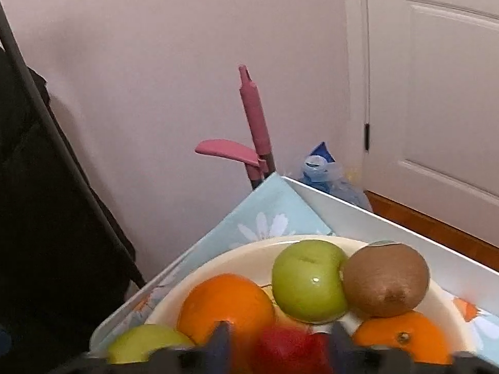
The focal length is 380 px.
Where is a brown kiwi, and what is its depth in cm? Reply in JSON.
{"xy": [387, 279], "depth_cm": 18.3}
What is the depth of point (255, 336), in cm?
20.0
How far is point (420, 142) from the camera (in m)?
1.173
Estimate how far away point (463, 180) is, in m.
1.145
